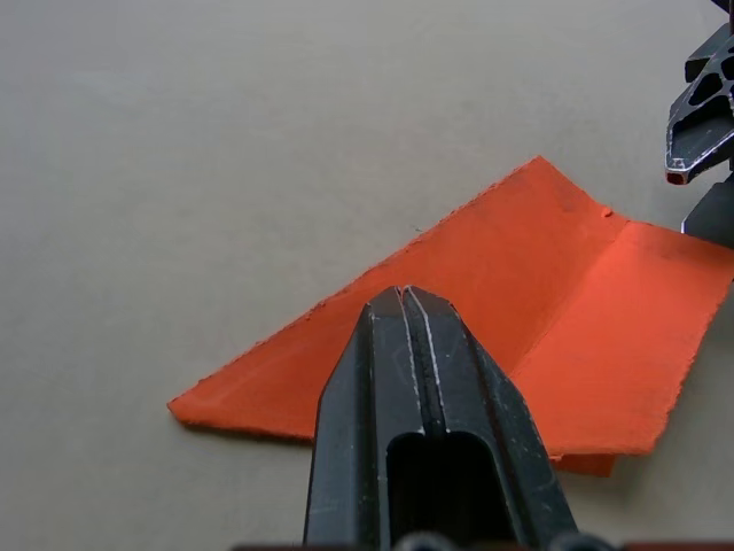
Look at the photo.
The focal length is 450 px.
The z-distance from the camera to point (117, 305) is 9.3 centimetres.
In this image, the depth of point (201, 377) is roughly 9.1 centimetres.
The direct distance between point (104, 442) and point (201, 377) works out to 2.0 centimetres.
